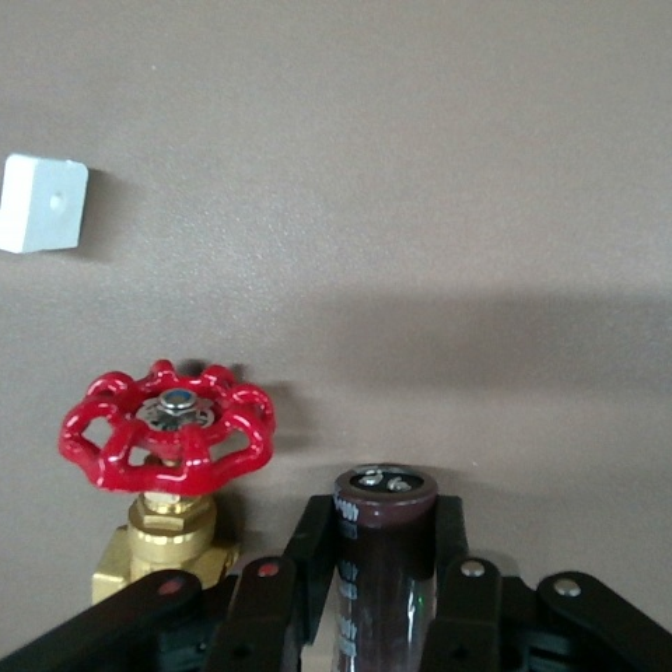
The red handwheel — how wide is it in reality?
Answer:
4.9 cm
